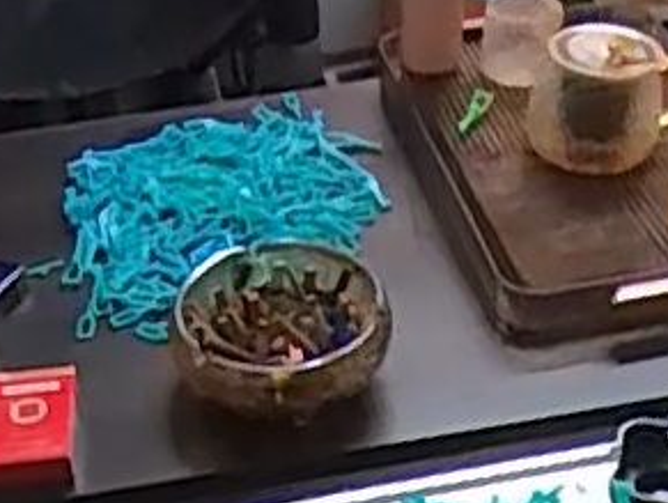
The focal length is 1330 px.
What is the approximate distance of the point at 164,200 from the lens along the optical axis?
1.057 metres

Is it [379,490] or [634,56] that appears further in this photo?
[634,56]

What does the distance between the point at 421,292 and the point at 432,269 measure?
1.04 inches

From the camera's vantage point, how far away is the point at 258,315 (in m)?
0.873

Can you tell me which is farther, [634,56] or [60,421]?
[634,56]

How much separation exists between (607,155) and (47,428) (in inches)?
18.07

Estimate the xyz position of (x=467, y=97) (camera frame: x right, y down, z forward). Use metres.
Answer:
(0.108, -0.125, 1.103)

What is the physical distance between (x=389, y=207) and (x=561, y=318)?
0.192m

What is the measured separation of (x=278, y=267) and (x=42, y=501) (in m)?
0.222

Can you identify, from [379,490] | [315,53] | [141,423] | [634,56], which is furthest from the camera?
[315,53]

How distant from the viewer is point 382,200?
41.13 inches

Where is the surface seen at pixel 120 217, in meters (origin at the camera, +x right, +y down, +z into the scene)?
(-0.167, -0.027, 1.040)

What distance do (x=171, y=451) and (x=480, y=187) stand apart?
0.320 m

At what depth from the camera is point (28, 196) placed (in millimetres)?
1245

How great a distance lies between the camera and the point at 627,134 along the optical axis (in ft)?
3.290

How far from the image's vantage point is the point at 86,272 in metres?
1.002

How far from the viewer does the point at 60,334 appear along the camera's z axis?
0.959 metres

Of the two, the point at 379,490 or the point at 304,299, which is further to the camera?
the point at 304,299

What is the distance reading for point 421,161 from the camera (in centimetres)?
107.9

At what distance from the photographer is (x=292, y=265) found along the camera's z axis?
2.957ft

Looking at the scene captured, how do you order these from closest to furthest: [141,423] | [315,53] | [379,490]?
1. [379,490]
2. [141,423]
3. [315,53]

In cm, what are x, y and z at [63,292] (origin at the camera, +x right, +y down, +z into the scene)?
(-20.3, 3.1, 98.9)

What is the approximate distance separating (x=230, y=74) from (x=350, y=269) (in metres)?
1.054
